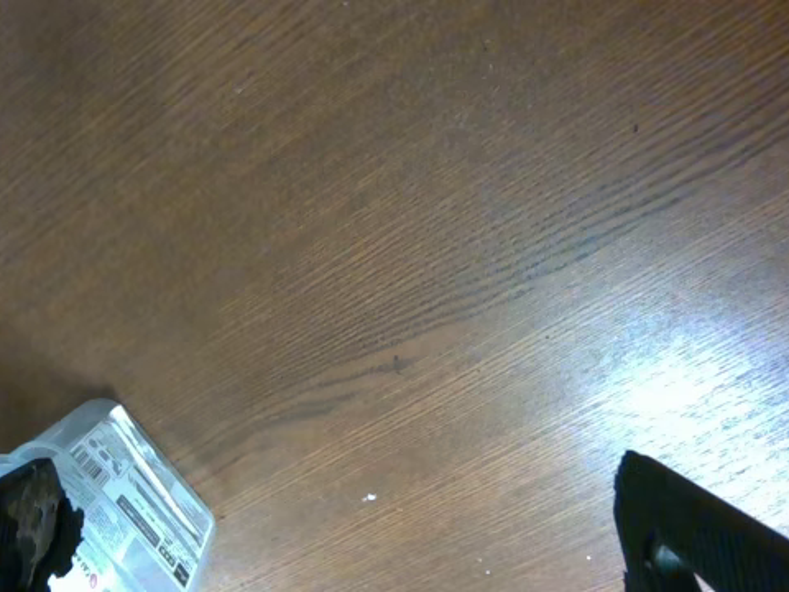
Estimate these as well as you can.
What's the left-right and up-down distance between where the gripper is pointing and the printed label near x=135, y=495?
Shift it 9.4 cm to the left and 13.4 cm down.
